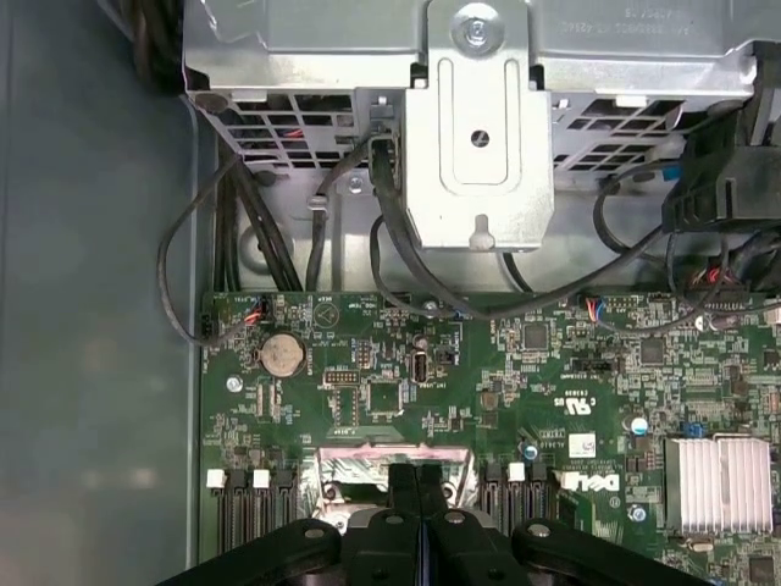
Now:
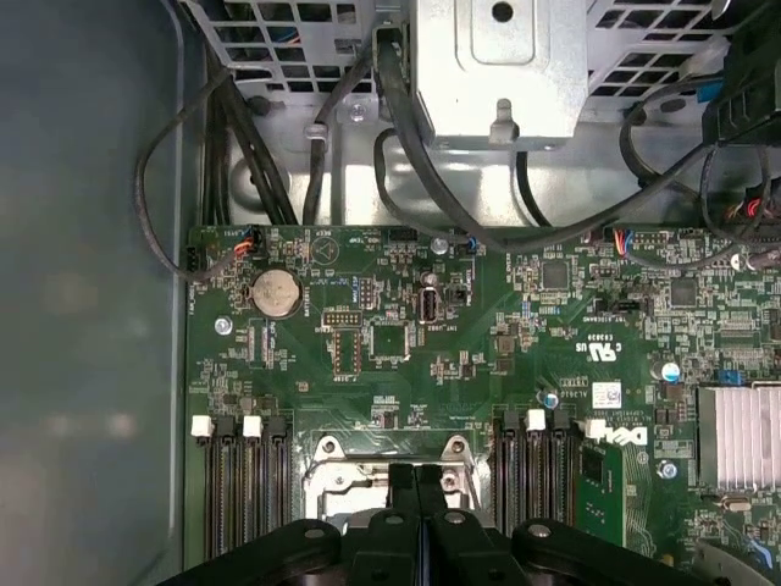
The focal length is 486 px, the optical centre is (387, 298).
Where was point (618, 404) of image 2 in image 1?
[592, 454]
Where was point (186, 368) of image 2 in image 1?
[200, 422]
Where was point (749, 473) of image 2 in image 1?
[710, 516]
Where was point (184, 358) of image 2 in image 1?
[199, 414]
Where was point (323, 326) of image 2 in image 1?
[325, 384]
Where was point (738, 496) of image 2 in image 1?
[702, 537]
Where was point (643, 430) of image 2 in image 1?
[615, 477]
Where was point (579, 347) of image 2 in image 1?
[557, 402]
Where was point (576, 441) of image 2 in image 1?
[553, 490]
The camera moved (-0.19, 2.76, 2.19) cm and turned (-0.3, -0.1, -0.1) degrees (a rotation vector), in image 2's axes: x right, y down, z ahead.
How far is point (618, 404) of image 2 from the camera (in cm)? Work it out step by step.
Same point in image 1: (592, 454)
Lens distortion: small
Corrected for the turn = (592, 454) rotated by (0.3, 0.1, 0.1) degrees = (592, 452)
Shift in y = 452 - 404 = 48 px
Pixels from centre = 452 - 298 = 154 px
Depth = (focal length * move down - pixels from centre * move ahead) / shift = (486 * 2.76 - 154 * 2.19) / 48 = (1341.36 - 337.26) / 48 = 1004.1 / 48 = 20.9 cm
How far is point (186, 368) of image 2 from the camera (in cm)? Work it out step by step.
Same point in image 1: (200, 422)
Lens distortion: small
Corrected for the turn = (200, 422) rotated by (0.3, 0.1, 0.1) degrees = (201, 419)
Shift in y = 419 - 368 = 51 px
Pixels from centre = 419 - 298 = 121 px
Depth = (focal length * move down - pixels from centre * move ahead) / shift = (486 * 2.76 - 121 * 2.19) / 51 = (1341.36 - 264.99) / 51 = 1076.37 / 51 = 21.1 cm
